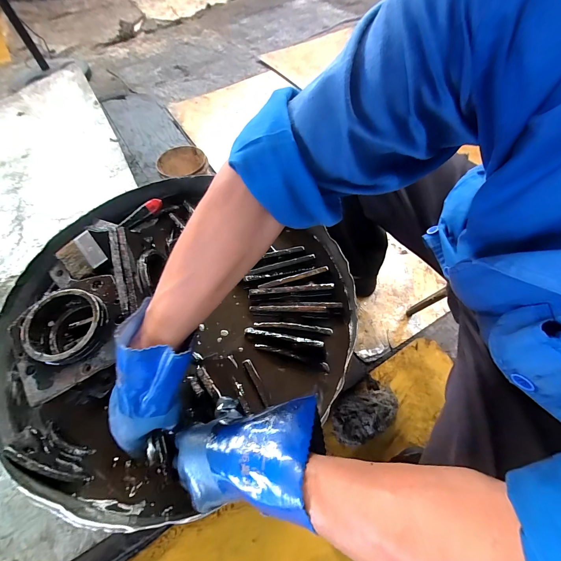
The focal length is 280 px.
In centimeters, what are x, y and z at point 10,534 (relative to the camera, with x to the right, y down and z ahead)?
(-58.6, 55.0, 61.3)

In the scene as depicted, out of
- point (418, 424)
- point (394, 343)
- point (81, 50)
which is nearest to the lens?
point (418, 424)

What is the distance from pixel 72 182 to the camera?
1188mm

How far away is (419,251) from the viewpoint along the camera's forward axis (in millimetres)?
618

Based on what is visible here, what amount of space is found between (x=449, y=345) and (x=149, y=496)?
2.722 feet

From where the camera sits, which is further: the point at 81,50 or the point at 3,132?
the point at 81,50

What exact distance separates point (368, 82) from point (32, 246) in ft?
4.11

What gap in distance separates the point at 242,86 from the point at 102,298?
208.1 centimetres

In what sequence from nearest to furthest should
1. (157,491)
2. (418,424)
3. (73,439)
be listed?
1. (157,491)
2. (73,439)
3. (418,424)

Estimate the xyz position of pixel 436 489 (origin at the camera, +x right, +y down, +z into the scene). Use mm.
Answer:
(124, 166, 224)

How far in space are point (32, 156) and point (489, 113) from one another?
1692 mm

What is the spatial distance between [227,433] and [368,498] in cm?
15.8

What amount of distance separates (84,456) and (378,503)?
0.40m

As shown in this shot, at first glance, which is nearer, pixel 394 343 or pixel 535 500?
pixel 535 500

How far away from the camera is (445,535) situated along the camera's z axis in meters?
0.20

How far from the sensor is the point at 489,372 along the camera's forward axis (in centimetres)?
36.2

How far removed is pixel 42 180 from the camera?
119.0 centimetres

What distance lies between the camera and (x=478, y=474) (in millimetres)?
239

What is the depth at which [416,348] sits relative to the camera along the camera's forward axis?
2.726 ft

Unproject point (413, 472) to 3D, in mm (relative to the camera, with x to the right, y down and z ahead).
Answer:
(117, 169, 248)

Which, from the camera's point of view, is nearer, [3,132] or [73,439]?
[73,439]

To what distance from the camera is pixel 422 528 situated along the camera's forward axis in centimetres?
21.0

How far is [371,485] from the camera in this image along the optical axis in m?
0.24
